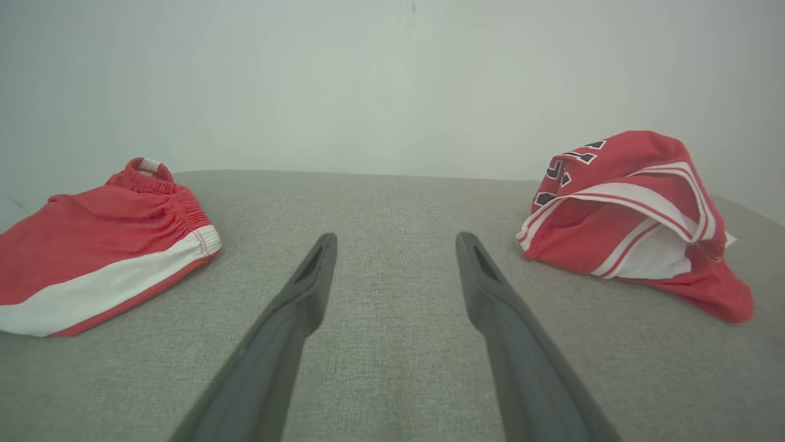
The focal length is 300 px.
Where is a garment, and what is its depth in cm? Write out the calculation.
Pixel: (625, 223)
Edges: (632, 281), (676, 139)
Span in the image = sqrt((676 - 632)**2 + (281 - 139)**2) = 149 px
Actual span ~ 13.0 cm
Depth = focal length * actual span / span in the image = 300 * 13.0 / 149 = 26.2 cm
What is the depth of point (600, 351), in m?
0.217
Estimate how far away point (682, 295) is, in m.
0.260
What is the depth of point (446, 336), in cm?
21.8
